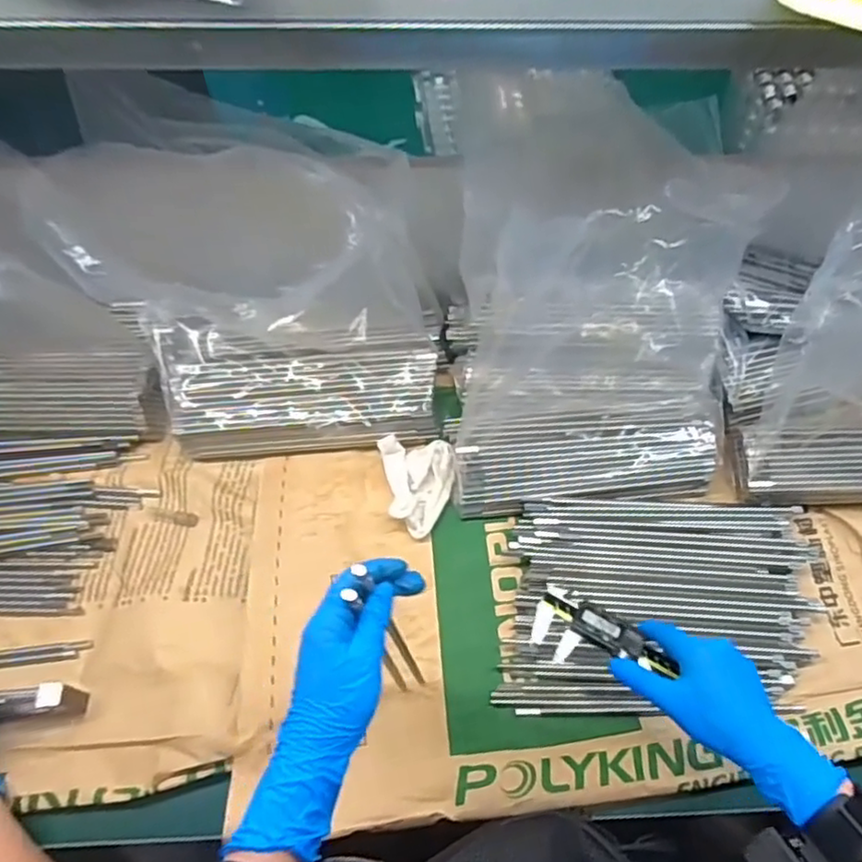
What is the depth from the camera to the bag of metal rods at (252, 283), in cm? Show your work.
Edge pixels: (42, 243), (412, 243)
Physical span across the line of sight ≈ 37.8 cm
Apparent span = 412 - 42 = 370 px
Focal length ≈ 650 px
Depth = focal length · physical span / apparent span = 650 · 37.8 / 370 = 66.4 cm
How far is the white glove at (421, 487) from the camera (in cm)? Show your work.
Edge pixels: (419, 445), (419, 540)
Physical span across the line of sight ≈ 10.7 cm
Apparent span = 540 - 445 = 95 px
Depth = focal length · physical span / apparent span = 650 · 10.7 / 95 = 73.2 cm
